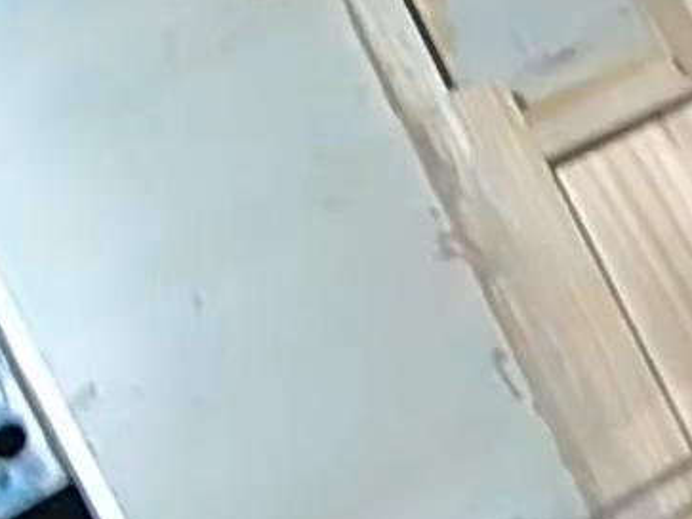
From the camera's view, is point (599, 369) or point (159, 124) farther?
point (159, 124)

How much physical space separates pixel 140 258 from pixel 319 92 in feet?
0.36

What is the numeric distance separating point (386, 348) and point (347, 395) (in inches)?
1.07

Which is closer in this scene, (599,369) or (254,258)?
(599,369)

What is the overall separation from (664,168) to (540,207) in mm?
59

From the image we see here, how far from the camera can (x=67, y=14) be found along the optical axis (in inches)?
24.56

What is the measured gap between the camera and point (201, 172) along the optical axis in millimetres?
576

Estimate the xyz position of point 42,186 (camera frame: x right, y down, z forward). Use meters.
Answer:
(-0.134, -0.032, 0.579)

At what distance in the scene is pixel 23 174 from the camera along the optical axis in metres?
0.58

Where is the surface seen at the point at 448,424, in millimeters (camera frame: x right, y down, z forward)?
(46, 73, 565)

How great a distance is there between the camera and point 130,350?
1.811 ft

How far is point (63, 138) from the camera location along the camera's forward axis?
23.05 inches

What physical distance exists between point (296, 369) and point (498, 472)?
0.10m

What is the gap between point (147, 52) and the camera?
1.976 feet

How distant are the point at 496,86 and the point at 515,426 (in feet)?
0.49

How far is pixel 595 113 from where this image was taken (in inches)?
22.38

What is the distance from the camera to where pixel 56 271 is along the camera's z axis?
0.57 meters

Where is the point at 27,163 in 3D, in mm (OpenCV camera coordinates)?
(-142, -42, 584)

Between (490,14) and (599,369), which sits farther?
(490,14)

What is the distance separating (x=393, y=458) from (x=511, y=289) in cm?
9.4

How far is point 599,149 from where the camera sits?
22.19 inches
